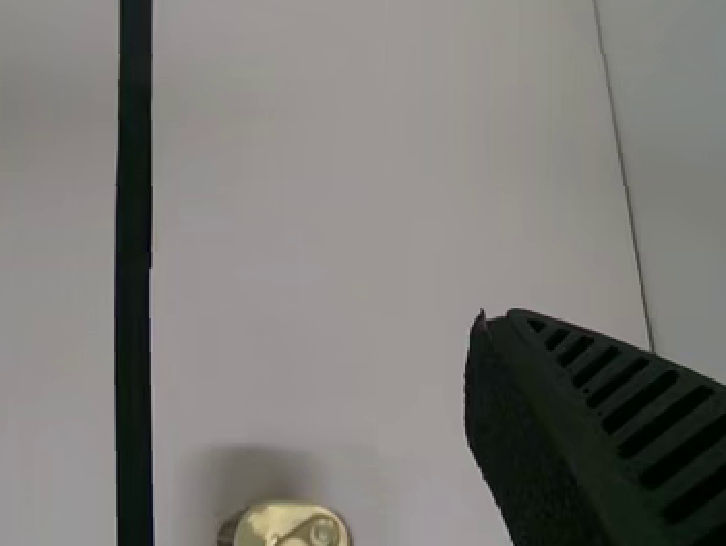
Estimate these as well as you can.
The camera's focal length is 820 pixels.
Nearer to camera: point (58, 315), or point (677, 344)?
=> point (58, 315)
What is the distance between the camera and point (478, 158)?
=> roughly 20.2 inches
How far away from the viewer does point (356, 305) sit?
=> roughly 18.1 inches
Say which is nearer to the lens: point (598, 472) or point (116, 284).
=> point (598, 472)
